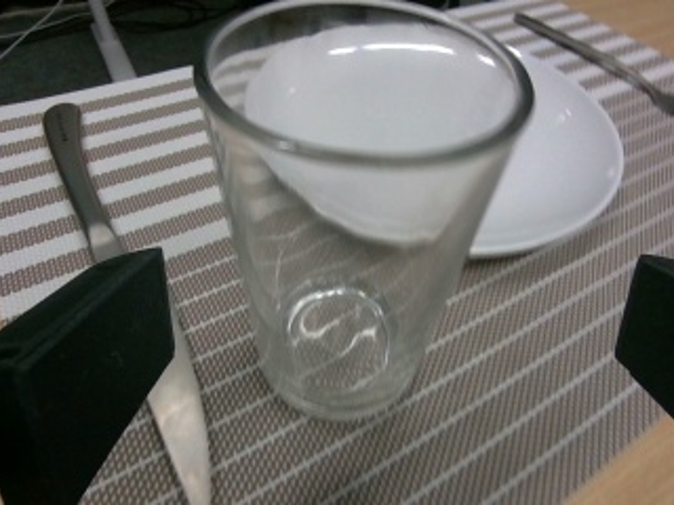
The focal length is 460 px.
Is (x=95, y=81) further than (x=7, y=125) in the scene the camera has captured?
Yes

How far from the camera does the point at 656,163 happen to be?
0.251 m

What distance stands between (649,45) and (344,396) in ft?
1.256

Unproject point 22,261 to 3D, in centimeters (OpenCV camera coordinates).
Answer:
(-13.0, 0.4, 19.1)

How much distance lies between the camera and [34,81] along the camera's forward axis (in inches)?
53.90

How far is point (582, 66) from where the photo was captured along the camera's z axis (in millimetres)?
321

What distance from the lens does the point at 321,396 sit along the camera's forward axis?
0.140 metres

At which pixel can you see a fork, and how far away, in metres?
(630, 72), 0.307 metres

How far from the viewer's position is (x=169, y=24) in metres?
1.614

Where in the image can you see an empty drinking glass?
(361,211)

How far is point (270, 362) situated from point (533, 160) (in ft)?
0.586

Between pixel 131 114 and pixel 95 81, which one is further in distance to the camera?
pixel 95 81

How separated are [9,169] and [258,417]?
0.180 m

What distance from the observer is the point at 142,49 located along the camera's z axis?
4.937ft

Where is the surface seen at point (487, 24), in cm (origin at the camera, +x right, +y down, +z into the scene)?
(12.0, -18.2, 35.8)

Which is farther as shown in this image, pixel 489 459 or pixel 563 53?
pixel 563 53

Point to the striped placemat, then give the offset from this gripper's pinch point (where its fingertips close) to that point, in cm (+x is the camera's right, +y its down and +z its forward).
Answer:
(559, 348), offset (7.2, 2.9, 6.0)

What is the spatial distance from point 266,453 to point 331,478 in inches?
0.87

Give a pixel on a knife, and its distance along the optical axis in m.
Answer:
(180, 407), 0.151 m

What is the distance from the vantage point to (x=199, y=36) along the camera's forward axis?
1.565 meters

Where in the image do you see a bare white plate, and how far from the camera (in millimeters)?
[548, 158], 237 millimeters

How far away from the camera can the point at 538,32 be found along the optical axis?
351 millimetres
